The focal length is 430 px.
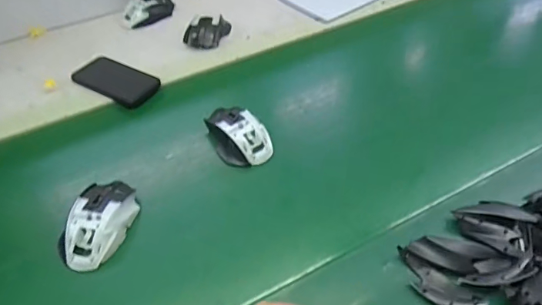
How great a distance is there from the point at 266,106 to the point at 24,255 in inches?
17.72

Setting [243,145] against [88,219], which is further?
[243,145]

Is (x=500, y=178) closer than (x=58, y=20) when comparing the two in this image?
Yes

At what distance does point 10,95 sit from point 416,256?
2.069 ft

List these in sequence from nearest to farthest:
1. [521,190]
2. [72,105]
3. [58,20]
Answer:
[521,190] → [72,105] → [58,20]

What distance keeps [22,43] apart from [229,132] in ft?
1.479

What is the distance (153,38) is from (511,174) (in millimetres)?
598

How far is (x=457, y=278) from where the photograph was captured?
0.464 m

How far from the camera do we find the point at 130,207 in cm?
52.4

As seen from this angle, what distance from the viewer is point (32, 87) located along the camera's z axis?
67.6 centimetres

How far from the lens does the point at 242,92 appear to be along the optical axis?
73.5cm

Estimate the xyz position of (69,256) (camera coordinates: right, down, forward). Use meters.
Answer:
(-0.226, 0.117, 0.484)

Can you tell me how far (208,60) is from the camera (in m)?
0.725

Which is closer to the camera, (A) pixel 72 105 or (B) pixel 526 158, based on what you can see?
(B) pixel 526 158

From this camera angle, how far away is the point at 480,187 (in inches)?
21.44

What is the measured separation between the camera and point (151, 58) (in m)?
0.717

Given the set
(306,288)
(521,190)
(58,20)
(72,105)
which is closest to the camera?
(306,288)

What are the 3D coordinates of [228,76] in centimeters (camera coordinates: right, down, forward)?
(-7.0, -12.4, 69.9)

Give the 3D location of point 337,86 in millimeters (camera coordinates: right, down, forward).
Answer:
(137, -136, 886)

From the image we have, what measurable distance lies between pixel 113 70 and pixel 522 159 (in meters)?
0.618

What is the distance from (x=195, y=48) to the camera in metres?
0.740

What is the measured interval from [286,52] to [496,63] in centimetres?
86.4

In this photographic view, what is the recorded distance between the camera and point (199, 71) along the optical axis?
28.16 inches
